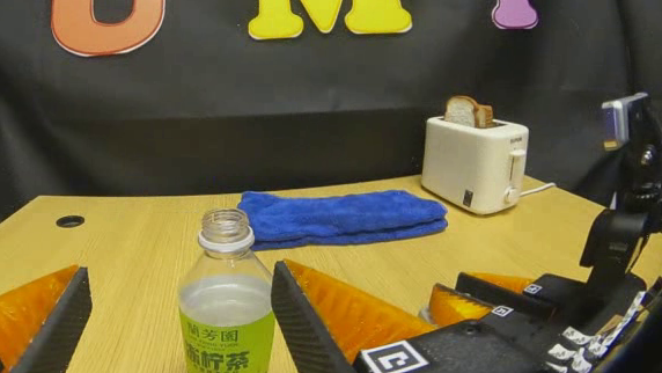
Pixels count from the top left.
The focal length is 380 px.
How far from the spot at pixel 49,122 is the spot at pixel 323,192?
(A) 36.5 cm
(B) 58.8 cm
Answer:
(B) 58.8 cm
How far from the spot at pixel 74,199 is the spot at pixel 424,170?
(A) 72.7 cm
(B) 124.6 cm
Answer:
(A) 72.7 cm
How far from the spot at pixel 286,55 is the spot at pixel 0,329?
(A) 19.0 cm
(B) 35.9 cm
(C) 68.1 cm
(D) 10.0 cm
Answer:
(C) 68.1 cm
